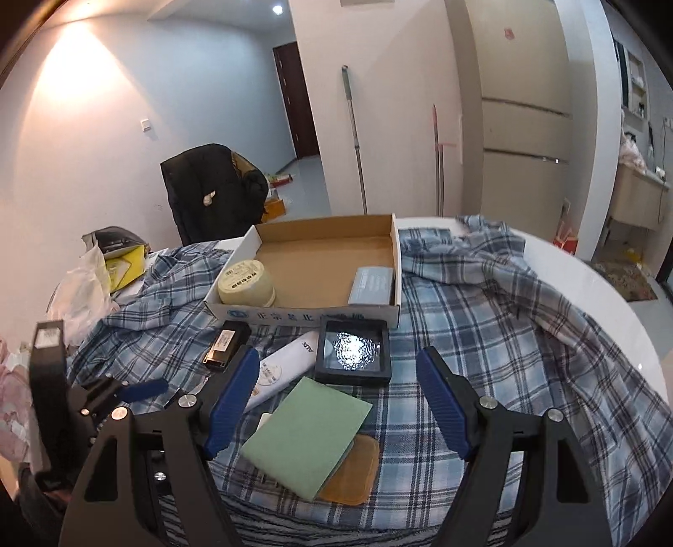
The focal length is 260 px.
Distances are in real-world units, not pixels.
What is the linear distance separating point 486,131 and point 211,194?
4.875ft

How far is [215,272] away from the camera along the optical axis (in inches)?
15.94

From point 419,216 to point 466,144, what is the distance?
24.37 inches

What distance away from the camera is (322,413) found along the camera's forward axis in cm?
19.0

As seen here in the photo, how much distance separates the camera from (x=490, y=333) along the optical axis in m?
0.243

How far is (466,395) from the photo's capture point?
75 mm

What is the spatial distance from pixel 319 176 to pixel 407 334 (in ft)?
10.530

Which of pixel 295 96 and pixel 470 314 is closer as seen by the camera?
pixel 470 314

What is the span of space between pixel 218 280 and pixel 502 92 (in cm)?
126.4

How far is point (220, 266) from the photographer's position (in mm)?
408

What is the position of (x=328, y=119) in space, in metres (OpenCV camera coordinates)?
(-0.042, -1.023, 1.414)

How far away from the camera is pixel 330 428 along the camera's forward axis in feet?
0.583

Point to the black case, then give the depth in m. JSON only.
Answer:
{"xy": [353, 349], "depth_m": 0.239}

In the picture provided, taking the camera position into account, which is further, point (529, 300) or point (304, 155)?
point (304, 155)

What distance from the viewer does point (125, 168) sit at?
4.098 feet

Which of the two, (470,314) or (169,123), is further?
(169,123)

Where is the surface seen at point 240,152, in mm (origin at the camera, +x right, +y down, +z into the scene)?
(-1113, -1507, 2636)

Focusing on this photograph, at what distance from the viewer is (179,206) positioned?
4.345 feet
